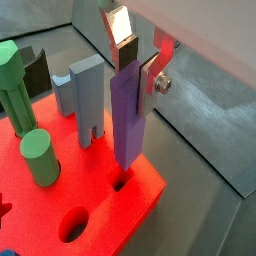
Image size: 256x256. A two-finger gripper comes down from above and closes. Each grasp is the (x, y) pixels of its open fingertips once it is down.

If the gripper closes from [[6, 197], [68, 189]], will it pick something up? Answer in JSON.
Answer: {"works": false, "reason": "slips"}

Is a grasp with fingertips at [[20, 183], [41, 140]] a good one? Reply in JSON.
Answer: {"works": false, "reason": "blocked"}

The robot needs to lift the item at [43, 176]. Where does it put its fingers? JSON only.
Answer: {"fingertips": [[20, 177], [63, 150]]}

